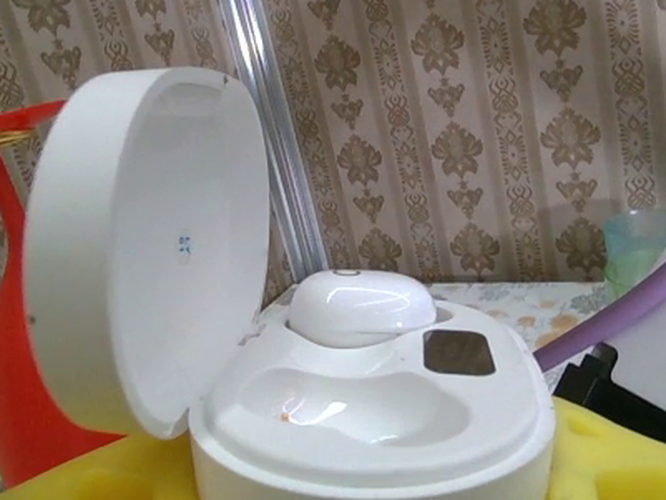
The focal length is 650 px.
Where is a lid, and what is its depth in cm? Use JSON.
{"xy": [146, 251], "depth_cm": 7.4}
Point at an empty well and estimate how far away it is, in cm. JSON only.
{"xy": [329, 409], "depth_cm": 6.9}
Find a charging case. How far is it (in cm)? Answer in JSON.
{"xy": [371, 475], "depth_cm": 5.3}
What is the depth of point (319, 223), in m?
0.956
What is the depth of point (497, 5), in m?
0.739
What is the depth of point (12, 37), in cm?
59.7
